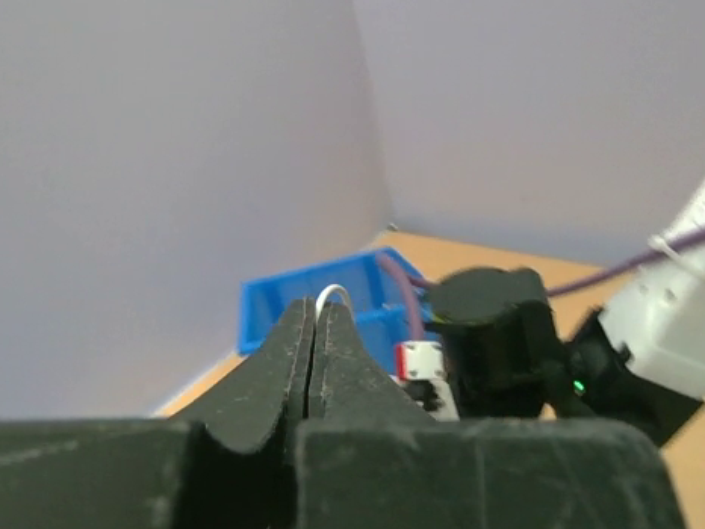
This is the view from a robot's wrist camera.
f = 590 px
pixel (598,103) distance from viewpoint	76 centimetres.
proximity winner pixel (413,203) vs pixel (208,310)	Pixel (208,310).
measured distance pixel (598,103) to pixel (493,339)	55 centimetres.
